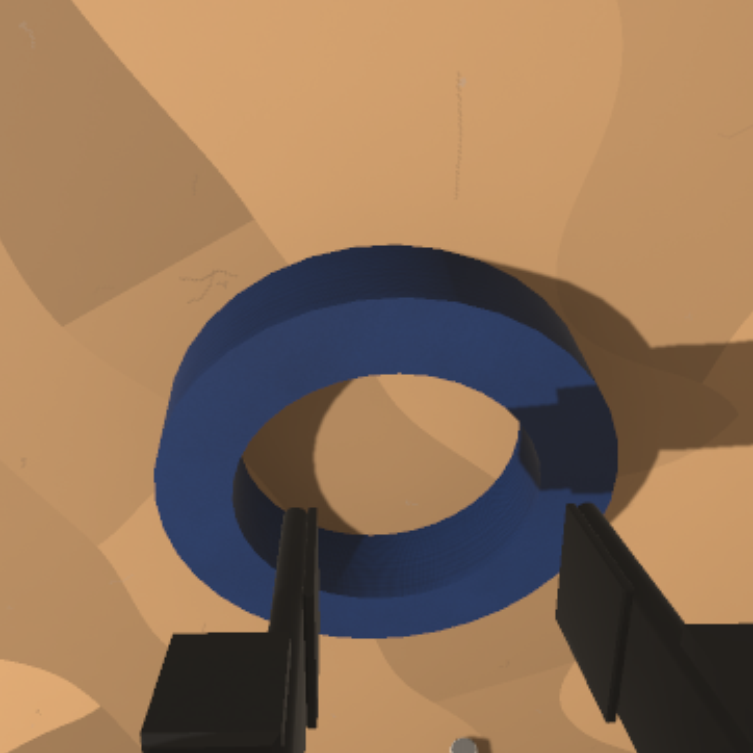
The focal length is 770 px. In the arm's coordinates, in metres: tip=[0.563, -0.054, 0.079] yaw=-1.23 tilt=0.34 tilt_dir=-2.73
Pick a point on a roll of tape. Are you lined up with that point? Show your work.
Roll of tape: at (369, 333)
Spot straight below the gripper: (402, 354)
Error right in the picture ≈ -0.010 m
Error up in the picture ≈ 0.022 m
Picture right, in the arm's axes = (cos(yaw), sin(yaw)) = (cos(-1.23), sin(-1.23)) = (0.334, -0.942)
Picture up, in the arm's axes = (-sin(yaw), cos(yaw)) = (0.942, 0.334)
Move = error right * picture right + error up * picture up = -0.010 * (0.334, -0.942) + 0.022 * (0.942, 0.334) = (0.017, 0.017) m
Goal = tip + move = (0.563, -0.054) + (0.017, 0.017) = (0.580, -0.037) m
Length of the move = sqrt(0.017^2 + 0.017^2) = 0.024 m
Lined up (within 0.02 m)? 0.024 >= 0.02, so no
